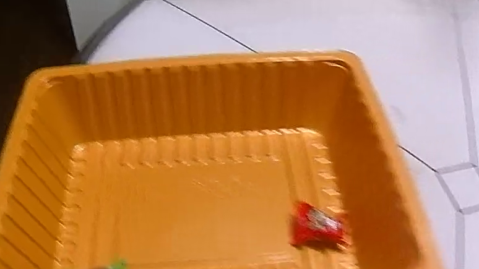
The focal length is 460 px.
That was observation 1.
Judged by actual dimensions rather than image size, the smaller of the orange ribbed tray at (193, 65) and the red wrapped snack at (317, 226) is the red wrapped snack.
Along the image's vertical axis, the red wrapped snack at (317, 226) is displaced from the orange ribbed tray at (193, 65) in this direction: down.
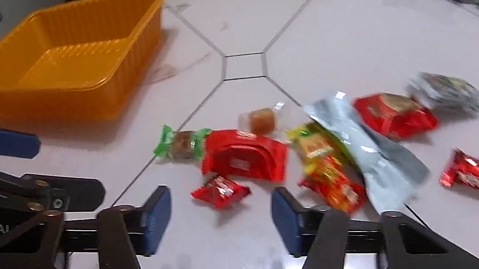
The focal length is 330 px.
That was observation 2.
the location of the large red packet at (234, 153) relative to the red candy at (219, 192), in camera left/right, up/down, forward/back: 1.1cm to the right, 2.6cm up and 1.6cm forward
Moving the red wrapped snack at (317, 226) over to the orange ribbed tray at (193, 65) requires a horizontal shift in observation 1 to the left.
